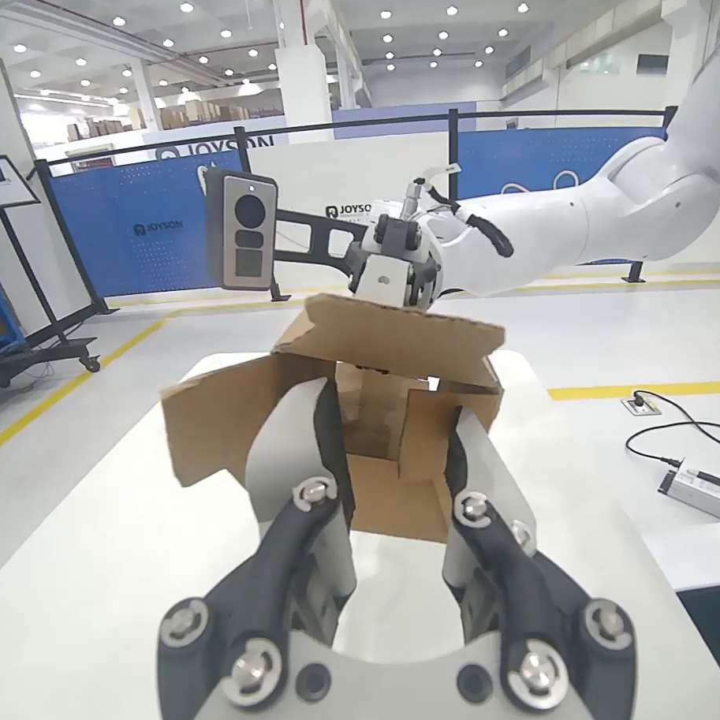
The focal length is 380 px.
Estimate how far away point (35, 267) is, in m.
2.520
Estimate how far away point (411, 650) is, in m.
0.267
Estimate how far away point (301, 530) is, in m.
0.081
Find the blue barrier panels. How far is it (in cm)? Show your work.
Location: (115, 232)
Edges: (143, 163), (163, 291)
Size in the image = √((163 − 143)² + (291 − 163)²) = 130 px
Real size ≈ 92.2 cm
Depth = focal length × real size / size in the image = 380 × 92.2 / 130 = 269.5 cm
